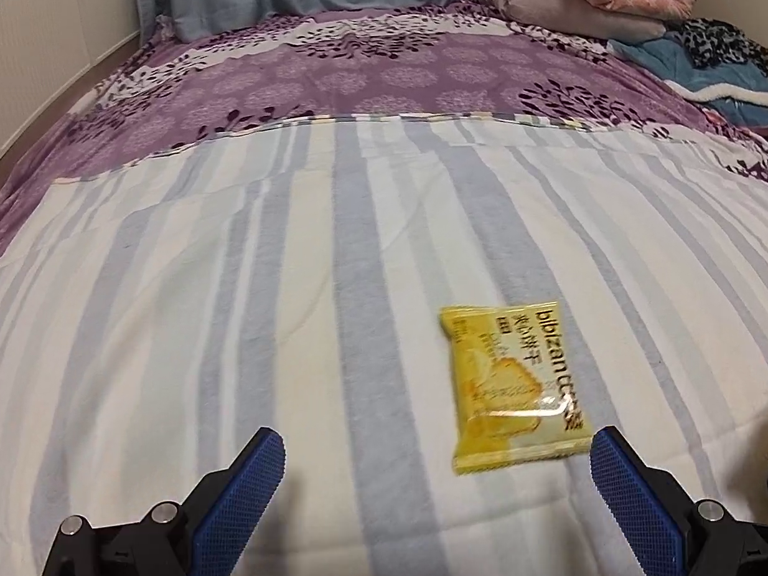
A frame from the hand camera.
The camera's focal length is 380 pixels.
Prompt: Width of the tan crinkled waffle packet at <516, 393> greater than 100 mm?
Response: No.

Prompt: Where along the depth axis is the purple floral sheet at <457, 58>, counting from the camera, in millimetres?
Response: Relative to the camera, the purple floral sheet at <457, 58> sits at a depth of 626 mm.

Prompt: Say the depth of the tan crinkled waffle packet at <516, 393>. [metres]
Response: The tan crinkled waffle packet at <516, 393> has a depth from the camera of 0.147 m.

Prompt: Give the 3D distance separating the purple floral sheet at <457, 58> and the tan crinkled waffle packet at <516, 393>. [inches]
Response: Taking depth into account, the purple floral sheet at <457, 58> and the tan crinkled waffle packet at <516, 393> are 28.9 in apart.

